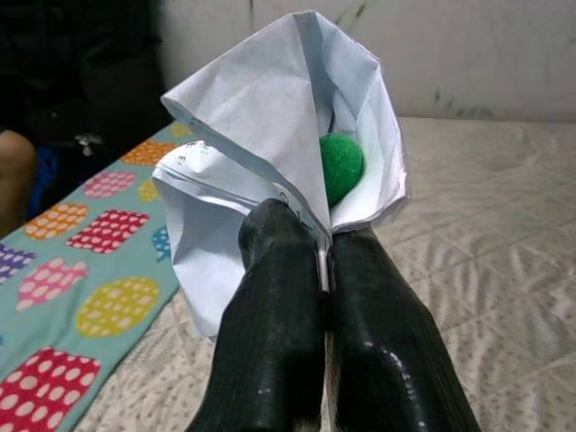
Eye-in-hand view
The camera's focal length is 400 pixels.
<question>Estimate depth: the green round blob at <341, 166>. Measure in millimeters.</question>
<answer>100</answer>
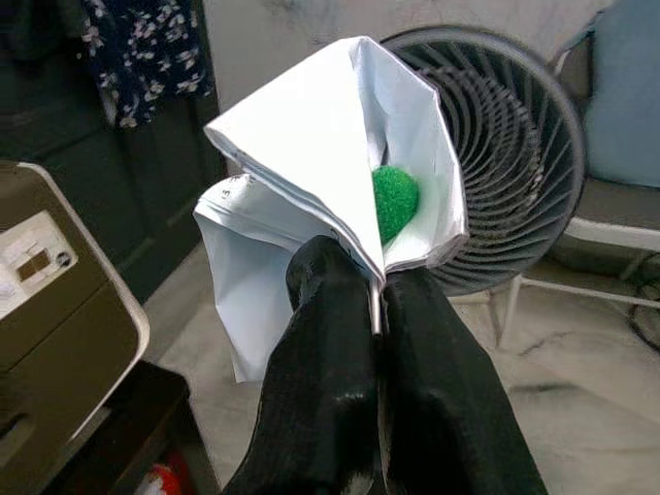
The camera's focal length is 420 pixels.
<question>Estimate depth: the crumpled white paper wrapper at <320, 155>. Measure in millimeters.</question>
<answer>88</answer>
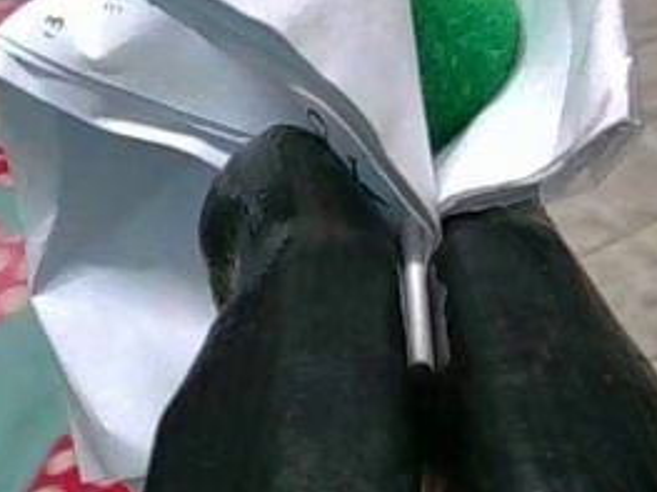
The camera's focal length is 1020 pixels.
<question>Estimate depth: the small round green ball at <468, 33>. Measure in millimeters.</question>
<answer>102</answer>
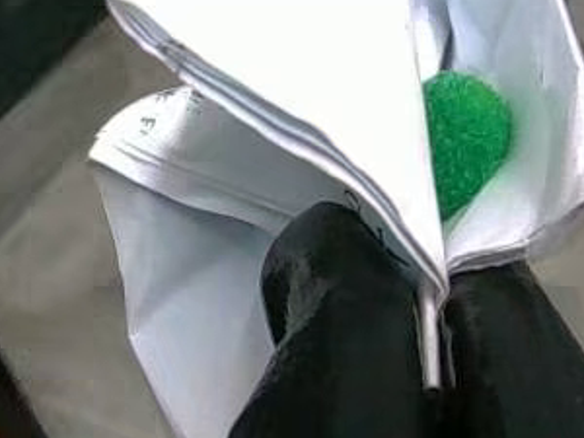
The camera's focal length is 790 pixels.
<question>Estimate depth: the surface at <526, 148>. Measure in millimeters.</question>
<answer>95</answer>
